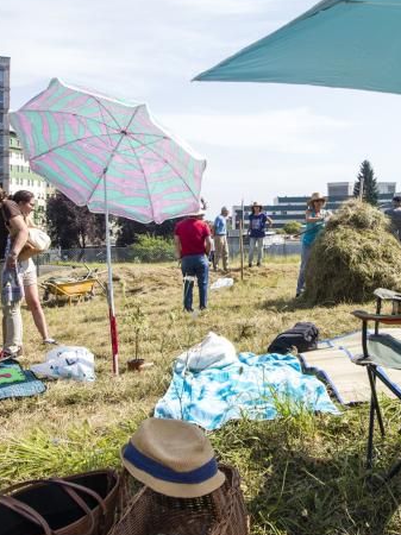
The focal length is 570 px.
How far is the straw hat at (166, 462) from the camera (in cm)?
191.5
